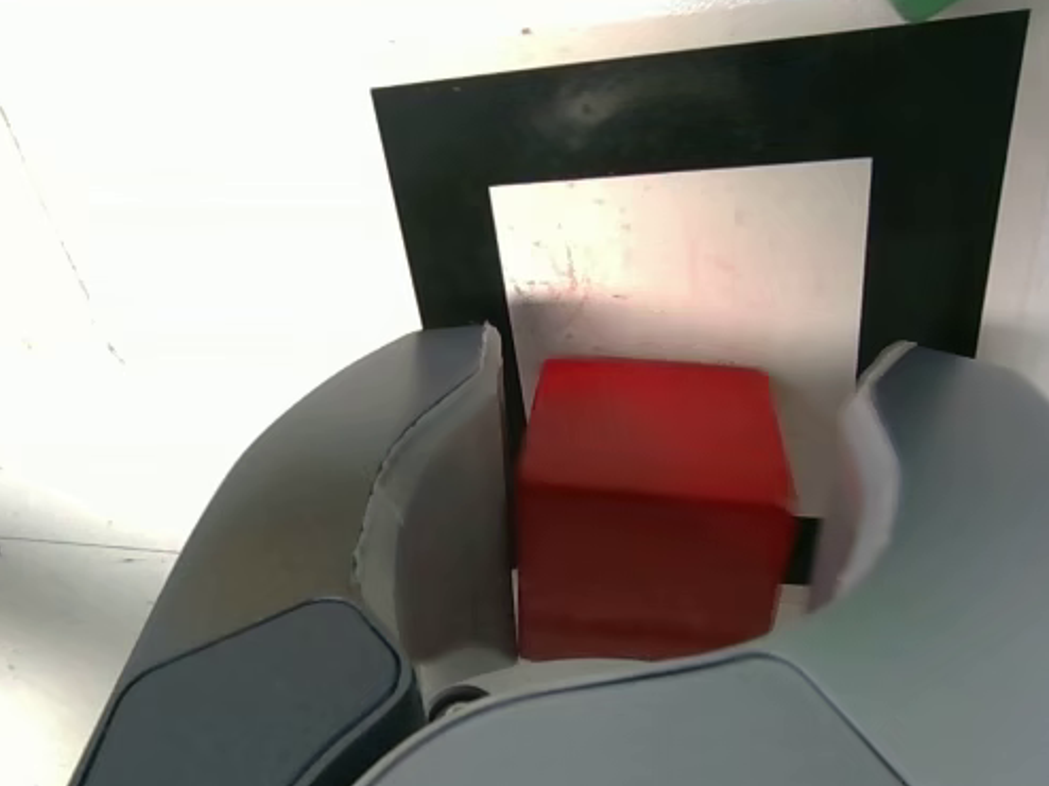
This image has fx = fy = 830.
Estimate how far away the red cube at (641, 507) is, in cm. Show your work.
True span ≈ 3.8 cm
Endpoints: (517, 510), (788, 505)
Span in pixels = √((788 - 517)² + (510 - 505)²) = 271 px
Depth = focal length × true span / span in pixels = 830 × 3.8 / 271 = 11.6 cm
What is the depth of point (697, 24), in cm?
12.1
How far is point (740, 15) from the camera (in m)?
0.119
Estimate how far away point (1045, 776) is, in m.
0.053
